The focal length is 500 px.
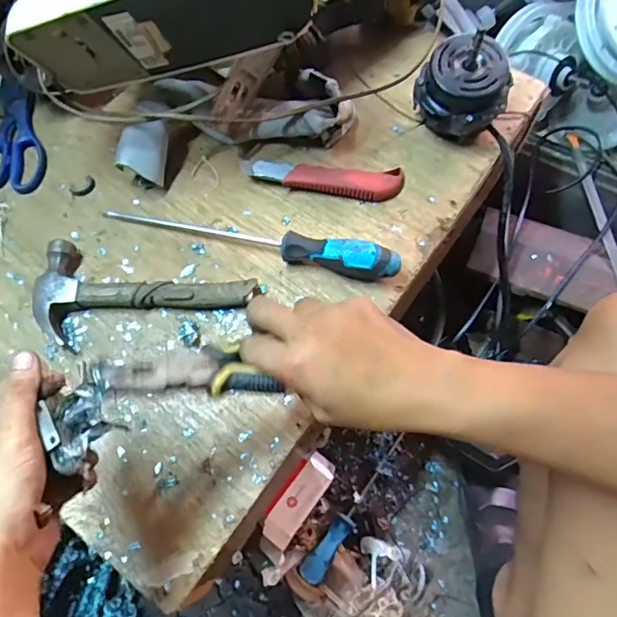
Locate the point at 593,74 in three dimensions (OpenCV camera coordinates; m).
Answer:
(0.348, -0.285, 0.616)

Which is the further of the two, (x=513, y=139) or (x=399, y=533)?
(x=399, y=533)

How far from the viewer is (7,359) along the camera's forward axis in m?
0.466

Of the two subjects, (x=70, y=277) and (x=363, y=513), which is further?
(x=363, y=513)

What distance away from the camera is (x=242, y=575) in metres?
0.671

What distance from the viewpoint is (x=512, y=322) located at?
0.664 metres

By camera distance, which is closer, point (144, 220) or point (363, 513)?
point (144, 220)

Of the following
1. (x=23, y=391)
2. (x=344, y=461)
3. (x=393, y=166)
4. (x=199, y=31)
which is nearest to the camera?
(x=23, y=391)

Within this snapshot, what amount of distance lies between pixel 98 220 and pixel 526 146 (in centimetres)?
55.0

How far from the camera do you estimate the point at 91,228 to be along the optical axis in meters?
0.516

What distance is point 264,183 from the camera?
52.9 cm

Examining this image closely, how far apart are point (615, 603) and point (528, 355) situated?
38.4 centimetres

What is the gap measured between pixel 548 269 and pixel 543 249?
0.088 ft

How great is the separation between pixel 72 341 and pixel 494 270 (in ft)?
1.585

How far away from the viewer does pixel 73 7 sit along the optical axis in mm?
395

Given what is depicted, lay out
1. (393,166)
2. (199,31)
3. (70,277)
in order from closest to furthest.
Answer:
(199,31) < (70,277) < (393,166)

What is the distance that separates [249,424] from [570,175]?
55.1cm

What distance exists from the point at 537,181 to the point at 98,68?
0.592 m

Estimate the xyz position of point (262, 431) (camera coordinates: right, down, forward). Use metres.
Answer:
(-0.040, 0.106, 0.433)

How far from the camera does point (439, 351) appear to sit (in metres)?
0.317

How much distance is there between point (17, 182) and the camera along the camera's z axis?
21.11 inches

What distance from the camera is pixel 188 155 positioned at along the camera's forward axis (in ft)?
1.796

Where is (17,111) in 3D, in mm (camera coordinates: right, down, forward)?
(-328, -221, 568)
